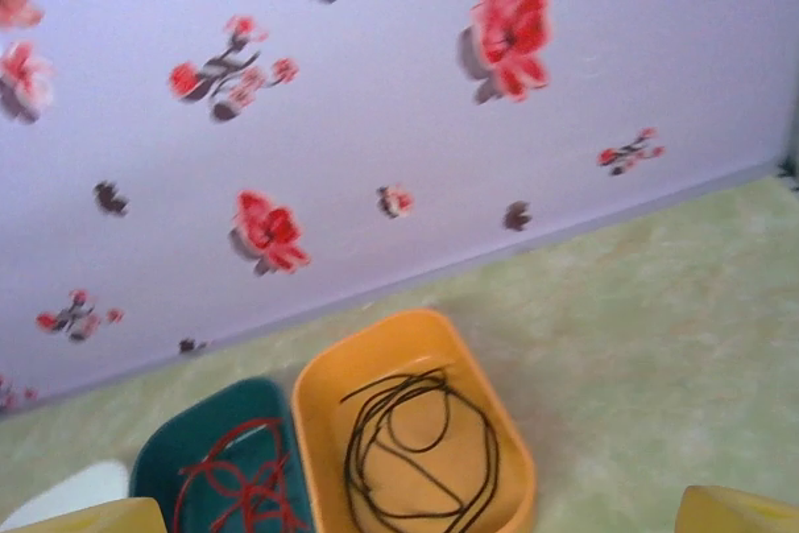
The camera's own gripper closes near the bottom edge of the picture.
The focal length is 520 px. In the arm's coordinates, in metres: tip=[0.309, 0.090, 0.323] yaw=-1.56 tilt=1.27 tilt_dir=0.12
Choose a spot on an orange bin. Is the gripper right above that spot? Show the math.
Orange bin: at (512, 528)
Where the gripper would land: below the image
Gap right in the image ≈ -0.026 m
Gap up in the image ≈ 0.104 m
Image right, in the arm's axes = (cos(yaw), sin(yaw)) = (cos(-1.56), sin(-1.56)) = (0.011, -1.000)
Image up, in the arm's axes = (-sin(yaw), cos(yaw)) = (1.000, 0.011)
Move = gap right × image right + gap up × image up = -0.026 × (0.011, -1.000) + 0.104 × (1.000, 0.011) = (0.104, 0.027) m
Target = tip + move = (0.309, 0.090) + (0.104, 0.027) = (0.413, 0.117) m
Distance to move = √(0.104² + 0.027²) = 0.107 m
Lined up (within 0.02 m)? 0.107 ≥ 0.02, so no
